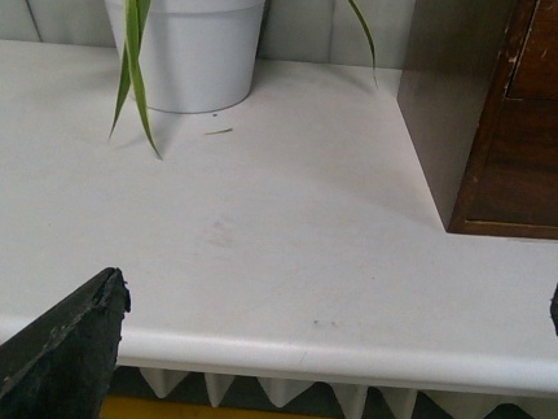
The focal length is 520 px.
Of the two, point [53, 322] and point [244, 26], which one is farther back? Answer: Point [244, 26].
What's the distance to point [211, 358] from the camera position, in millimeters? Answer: 311 mm or so.
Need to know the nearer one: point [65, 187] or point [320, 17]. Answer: Point [65, 187], by the look of it.
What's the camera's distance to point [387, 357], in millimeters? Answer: It's roughly 308 mm from the lens.
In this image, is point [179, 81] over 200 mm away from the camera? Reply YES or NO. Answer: YES.
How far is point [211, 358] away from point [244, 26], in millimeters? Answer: Best guess: 345 mm.
